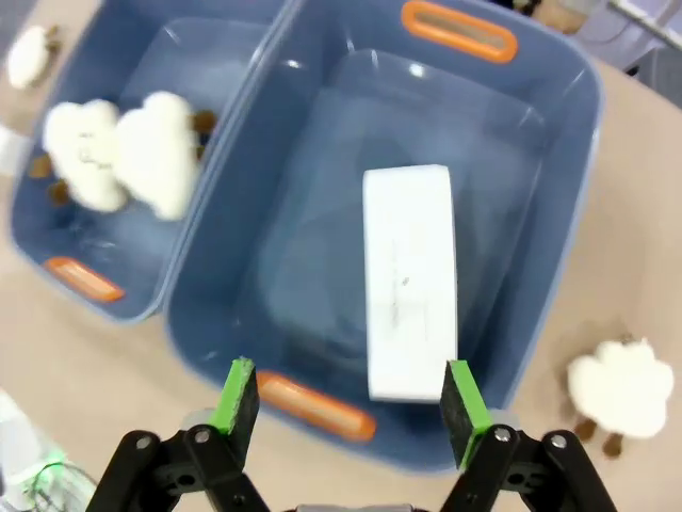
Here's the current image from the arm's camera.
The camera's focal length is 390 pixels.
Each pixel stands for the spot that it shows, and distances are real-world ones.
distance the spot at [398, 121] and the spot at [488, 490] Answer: 10.3 inches
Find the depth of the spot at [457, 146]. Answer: 10.7 inches
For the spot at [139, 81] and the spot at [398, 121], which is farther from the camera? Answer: the spot at [139, 81]
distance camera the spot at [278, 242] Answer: 11.4 inches
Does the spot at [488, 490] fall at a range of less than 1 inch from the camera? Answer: nope
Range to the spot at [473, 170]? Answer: 10.6 inches
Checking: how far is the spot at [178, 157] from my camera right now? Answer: 10.4 inches
